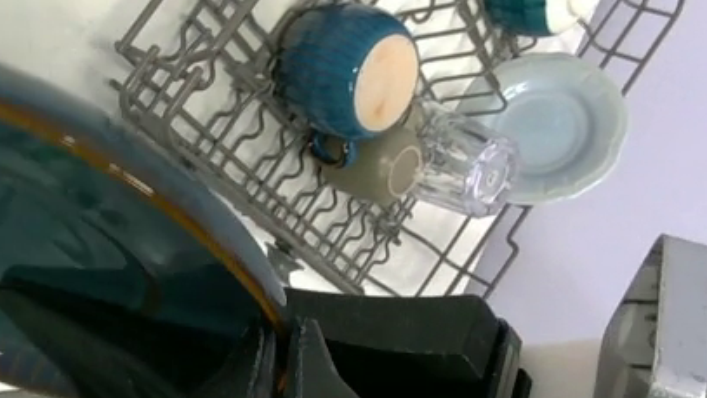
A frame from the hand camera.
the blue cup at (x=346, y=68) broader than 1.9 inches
Yes.
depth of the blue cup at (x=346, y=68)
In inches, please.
15.8
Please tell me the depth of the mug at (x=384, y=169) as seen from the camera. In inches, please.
19.1
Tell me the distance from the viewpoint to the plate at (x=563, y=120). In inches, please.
23.8
